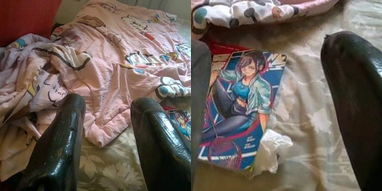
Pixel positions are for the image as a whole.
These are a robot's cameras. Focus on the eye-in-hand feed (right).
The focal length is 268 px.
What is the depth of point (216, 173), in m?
0.350
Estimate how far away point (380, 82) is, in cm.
6.4
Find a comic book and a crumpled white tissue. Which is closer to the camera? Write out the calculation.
Comic book: pixel (242, 105), depth ≈ 39.3 cm
Crumpled white tissue: pixel (269, 151), depth ≈ 32.3 cm
Comparison: 32.3 < 39.3
Answer: crumpled white tissue
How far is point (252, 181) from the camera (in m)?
0.343
